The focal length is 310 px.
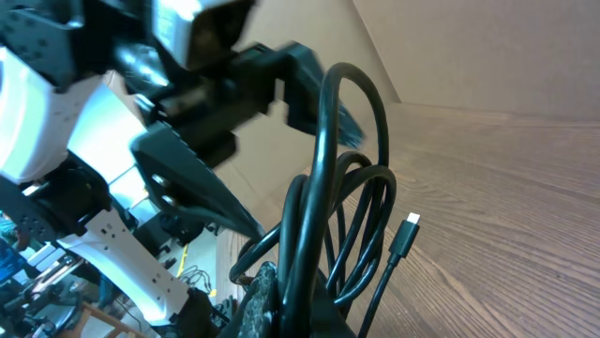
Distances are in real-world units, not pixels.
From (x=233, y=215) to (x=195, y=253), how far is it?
115.63 inches

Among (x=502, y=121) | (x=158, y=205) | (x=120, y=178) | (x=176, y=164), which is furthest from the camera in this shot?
(x=120, y=178)

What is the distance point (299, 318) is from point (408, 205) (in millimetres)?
599

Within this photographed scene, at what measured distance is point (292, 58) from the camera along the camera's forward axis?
21.6 cm

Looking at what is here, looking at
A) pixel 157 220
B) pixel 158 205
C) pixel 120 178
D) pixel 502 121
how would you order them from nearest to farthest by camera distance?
pixel 158 205
pixel 502 121
pixel 120 178
pixel 157 220

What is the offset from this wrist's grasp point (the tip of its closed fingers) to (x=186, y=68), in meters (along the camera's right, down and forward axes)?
(-0.061, -0.090, 0.072)

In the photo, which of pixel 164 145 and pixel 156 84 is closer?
pixel 164 145

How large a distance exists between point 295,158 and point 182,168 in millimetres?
961

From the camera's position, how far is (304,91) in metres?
0.226

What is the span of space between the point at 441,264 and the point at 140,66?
0.473 m

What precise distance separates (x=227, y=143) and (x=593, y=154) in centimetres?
56.6

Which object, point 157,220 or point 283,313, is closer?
point 283,313

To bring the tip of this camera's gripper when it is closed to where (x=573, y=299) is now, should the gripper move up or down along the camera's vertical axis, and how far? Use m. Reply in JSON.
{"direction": "down", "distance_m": 0.112}

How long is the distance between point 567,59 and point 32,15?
0.690m

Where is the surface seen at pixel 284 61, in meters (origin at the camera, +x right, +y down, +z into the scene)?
(-0.009, -0.076, 0.217)

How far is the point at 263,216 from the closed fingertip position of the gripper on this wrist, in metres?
0.894

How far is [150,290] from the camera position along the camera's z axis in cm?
45.2

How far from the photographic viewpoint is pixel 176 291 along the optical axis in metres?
0.486

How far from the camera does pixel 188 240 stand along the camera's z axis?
3.024 metres

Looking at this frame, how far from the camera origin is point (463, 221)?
19.99 inches

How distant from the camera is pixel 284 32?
3.263 feet

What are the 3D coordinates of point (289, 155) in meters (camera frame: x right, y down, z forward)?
(-0.030, -0.044, 1.108)

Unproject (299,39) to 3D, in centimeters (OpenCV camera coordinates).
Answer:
(0.7, -42.3, 100.7)

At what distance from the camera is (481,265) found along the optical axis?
0.428 meters

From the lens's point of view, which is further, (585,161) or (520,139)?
(520,139)

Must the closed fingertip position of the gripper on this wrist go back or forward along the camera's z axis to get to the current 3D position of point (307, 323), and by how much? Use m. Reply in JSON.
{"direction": "back", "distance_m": 0.033}

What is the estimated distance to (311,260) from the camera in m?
0.073
